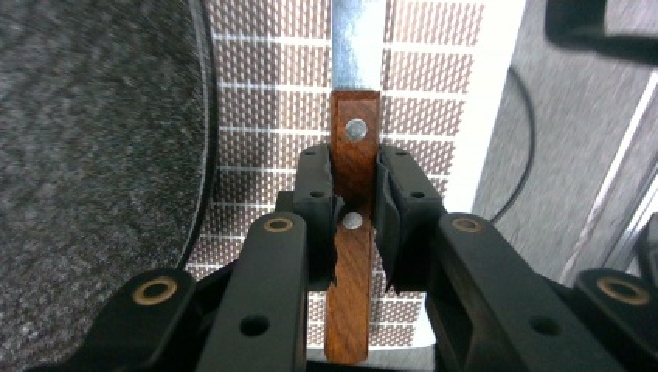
> closer one? pixel (129, 158) / pixel (284, 258)
Pixel (284, 258).
> closer one? pixel (362, 254) / pixel (163, 321)
Pixel (163, 321).
> closer one? pixel (297, 144) / pixel (435, 264)
Pixel (435, 264).
> Quick one: depth of the steel-bladed knife seen at (354, 225) in centimetres?
10.5 cm.
> how far away is pixel (382, 239) from the camera in this shot
(Unit: centimetres)
9.0 cm.
> How distant is the steel-bladed knife seen at (354, 225) from pixel (284, 258) in centimetres?
4.5 cm.
